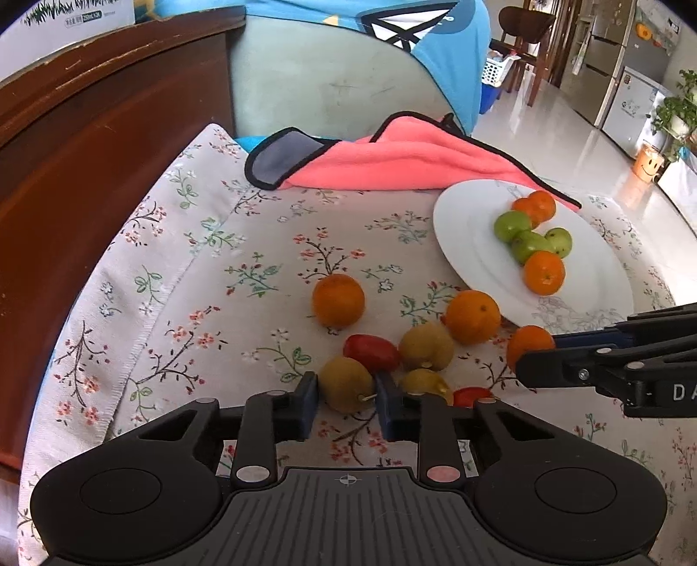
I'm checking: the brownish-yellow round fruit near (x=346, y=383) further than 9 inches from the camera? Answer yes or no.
no
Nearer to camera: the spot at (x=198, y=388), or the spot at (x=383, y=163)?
the spot at (x=198, y=388)
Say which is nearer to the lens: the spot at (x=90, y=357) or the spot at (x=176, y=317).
the spot at (x=90, y=357)
